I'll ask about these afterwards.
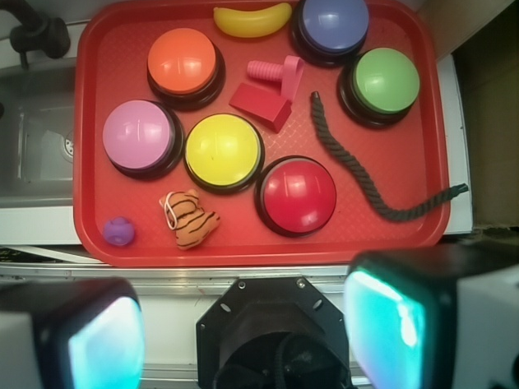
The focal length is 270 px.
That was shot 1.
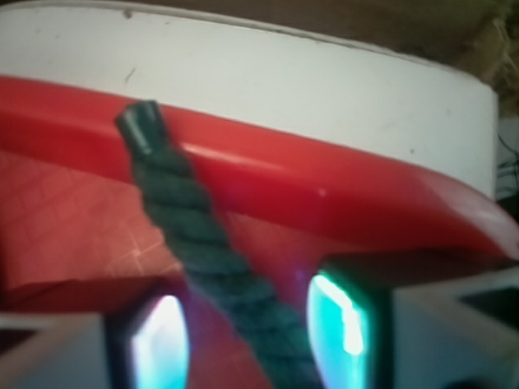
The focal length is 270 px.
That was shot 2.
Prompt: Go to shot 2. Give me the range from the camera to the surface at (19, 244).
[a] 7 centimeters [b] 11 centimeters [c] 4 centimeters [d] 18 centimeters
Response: a

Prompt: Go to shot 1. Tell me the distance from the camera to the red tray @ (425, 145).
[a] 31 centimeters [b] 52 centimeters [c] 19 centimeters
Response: a

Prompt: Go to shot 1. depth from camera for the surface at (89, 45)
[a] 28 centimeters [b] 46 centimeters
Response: a

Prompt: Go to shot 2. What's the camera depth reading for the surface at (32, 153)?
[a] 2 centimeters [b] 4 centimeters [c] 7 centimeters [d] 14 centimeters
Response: c

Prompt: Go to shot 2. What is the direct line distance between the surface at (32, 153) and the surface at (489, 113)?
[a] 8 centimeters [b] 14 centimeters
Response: b

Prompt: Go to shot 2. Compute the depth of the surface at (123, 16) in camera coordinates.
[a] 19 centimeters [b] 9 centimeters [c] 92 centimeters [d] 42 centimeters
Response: b

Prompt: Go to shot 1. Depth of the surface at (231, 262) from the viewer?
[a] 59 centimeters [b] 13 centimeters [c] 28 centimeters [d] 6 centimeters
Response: c

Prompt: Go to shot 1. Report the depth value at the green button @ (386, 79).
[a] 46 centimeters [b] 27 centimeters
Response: b

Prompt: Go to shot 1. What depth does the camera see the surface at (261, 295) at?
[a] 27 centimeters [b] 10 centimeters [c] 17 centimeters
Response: a

